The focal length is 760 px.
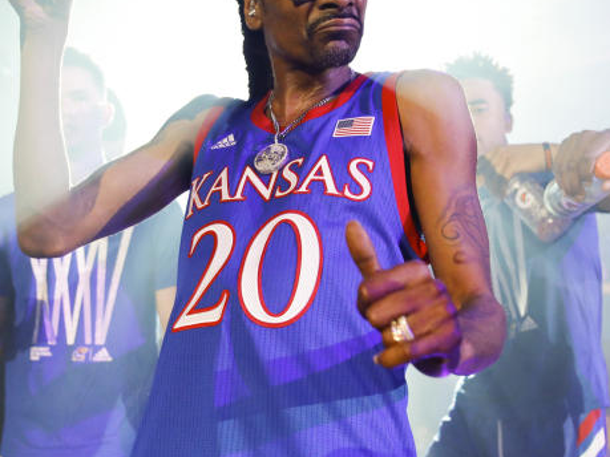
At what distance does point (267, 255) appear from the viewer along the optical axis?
1.37 metres

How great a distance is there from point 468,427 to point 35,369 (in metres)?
1.79

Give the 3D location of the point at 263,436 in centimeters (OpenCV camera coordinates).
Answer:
(-7, 34, 124)

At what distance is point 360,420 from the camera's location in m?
1.25

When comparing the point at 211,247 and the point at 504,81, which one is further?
the point at 504,81

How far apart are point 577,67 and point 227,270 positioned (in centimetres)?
668

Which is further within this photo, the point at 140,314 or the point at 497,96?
the point at 497,96

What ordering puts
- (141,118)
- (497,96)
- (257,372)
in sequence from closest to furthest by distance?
(257,372), (497,96), (141,118)

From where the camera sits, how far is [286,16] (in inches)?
64.1

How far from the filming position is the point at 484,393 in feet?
10.5

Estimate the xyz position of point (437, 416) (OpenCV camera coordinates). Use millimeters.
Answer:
(1138, 1625, 6634)

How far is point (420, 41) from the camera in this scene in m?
5.43

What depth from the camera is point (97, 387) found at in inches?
112

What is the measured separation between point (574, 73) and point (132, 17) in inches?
169

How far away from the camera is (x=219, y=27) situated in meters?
5.14

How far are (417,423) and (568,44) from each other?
11.4 ft

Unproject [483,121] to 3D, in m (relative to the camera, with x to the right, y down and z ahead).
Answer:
(0.84, -0.51, 3.71)

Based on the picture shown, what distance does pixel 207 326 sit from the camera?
1365 millimetres

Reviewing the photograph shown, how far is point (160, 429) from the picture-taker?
1338 mm

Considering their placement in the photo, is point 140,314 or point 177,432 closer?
point 177,432

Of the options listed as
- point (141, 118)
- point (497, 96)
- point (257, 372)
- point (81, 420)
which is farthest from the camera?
point (141, 118)

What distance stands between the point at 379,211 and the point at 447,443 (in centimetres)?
220

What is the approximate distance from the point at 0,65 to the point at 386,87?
6.81m
